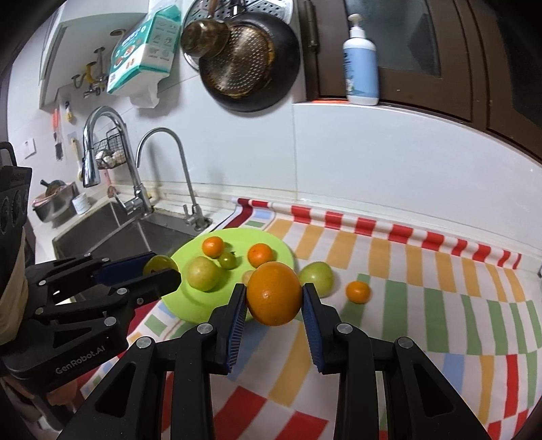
Along the viewing direction, how far away is pixel column 297, row 310 in millimetres? Tell me briefly.
Answer:
Somewhere near 108 millimeters.
Which one is closer up, pixel column 377, row 361 or pixel column 272, row 71? Answer in a sentence.
Answer:
Pixel column 377, row 361 is closer to the camera.
Tell me how far into the scene pixel column 111, row 319 sits, measured from the camera. Answer in millimetres. Tell me briefly.
Answer:
Depth: 74 millimeters.
How far away from the viewer does pixel column 109, row 211 sit in millimetres? Answer in a sentence.
Answer:
The camera is 693 millimeters from pixel column 109, row 211.
Tell me if pixel column 345, row 168 is beyond 160 millimeters from the camera.
Answer:
yes
Say the depth of pixel column 291, row 212. Answer in millimetres. Tell me briefly.
Answer:
Approximately 439 millimeters.
How far would I have to move to get from pixel column 291, row 212 to pixel column 377, row 361 in a straight line in millimetres? Tell me briefly.
Answer:
roughly 388 millimeters
